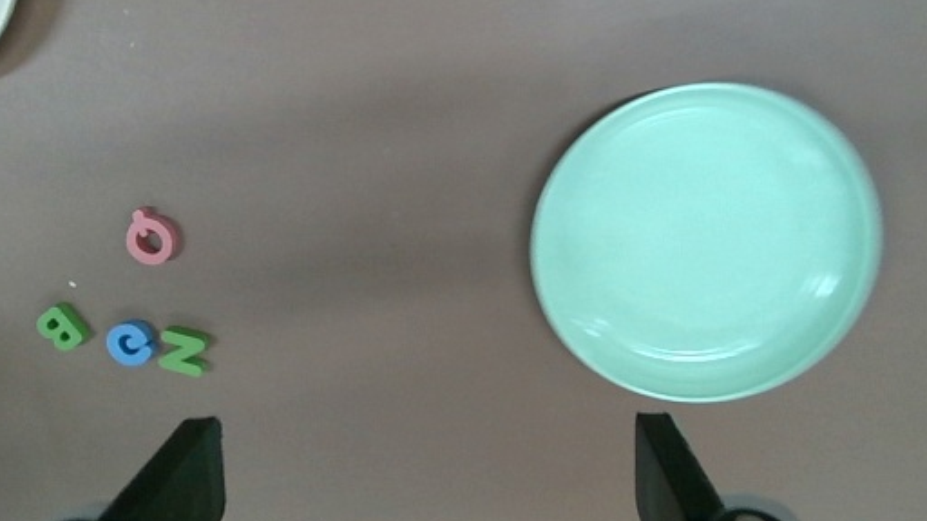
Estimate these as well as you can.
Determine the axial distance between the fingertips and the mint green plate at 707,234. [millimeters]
Something like 266 millimeters.
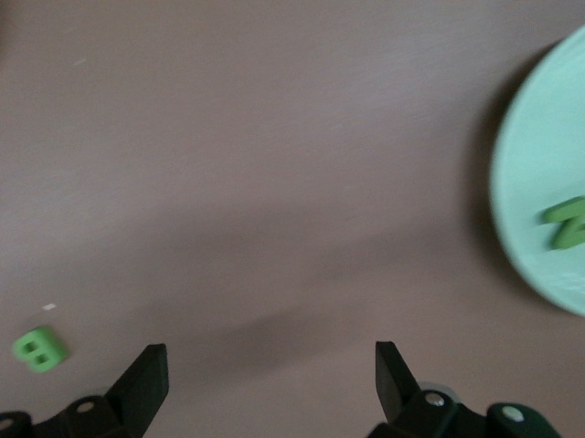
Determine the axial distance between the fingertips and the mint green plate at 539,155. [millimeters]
Something like 80 millimeters.
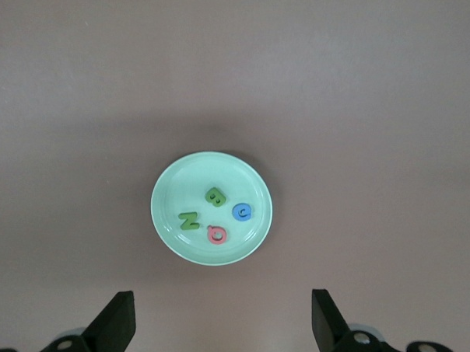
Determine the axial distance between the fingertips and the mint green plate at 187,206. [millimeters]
Something like 350 millimeters.
